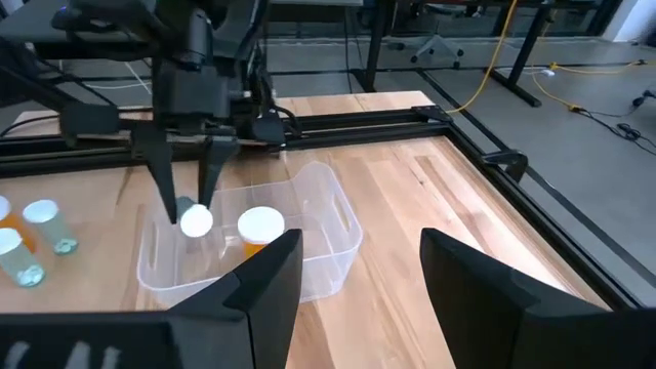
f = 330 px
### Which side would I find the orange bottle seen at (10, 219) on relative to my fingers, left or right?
Relative to the gripper, the orange bottle seen at (10, 219) is on the left.

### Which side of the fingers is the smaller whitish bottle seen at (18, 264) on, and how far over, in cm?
The lateral move that lines the hand up with the smaller whitish bottle seen at (18, 264) is 31.0 cm left.

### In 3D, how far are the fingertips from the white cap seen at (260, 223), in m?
Straight-line range from the fingertips to the white cap seen at (260, 223): 0.222 m.

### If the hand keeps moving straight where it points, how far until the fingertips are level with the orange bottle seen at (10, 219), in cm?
The orange bottle seen at (10, 219) lies ahead of the gripper tips, along the gripper axis, by 18.7 cm.

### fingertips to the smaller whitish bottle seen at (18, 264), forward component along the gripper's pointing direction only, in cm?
The smaller whitish bottle seen at (18, 264) lies ahead of the gripper tips, along the gripper axis, by 16.6 cm.

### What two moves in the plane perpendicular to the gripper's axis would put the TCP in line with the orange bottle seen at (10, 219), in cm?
Aligning the claw with the orange bottle seen at (10, 219) in the gripper's frame takes 32.5 cm left and 8.7 cm down.

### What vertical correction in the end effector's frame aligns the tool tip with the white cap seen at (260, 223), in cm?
For the arm to point straight at the white cap seen at (260, 223), its up/down shift in gripper coordinates is 9.0 cm down.

